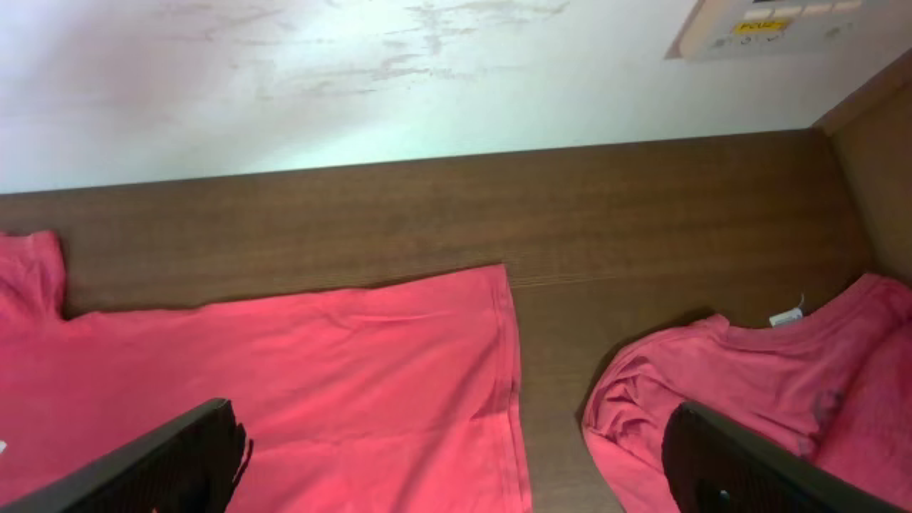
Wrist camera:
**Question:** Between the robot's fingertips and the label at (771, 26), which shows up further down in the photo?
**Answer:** the robot's fingertips

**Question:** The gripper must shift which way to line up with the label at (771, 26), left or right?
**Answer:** right

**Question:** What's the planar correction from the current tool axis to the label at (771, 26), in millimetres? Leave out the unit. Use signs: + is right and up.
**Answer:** (228, 84)

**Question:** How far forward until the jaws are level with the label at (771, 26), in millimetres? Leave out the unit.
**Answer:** 299

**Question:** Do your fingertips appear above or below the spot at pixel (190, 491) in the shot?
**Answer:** above

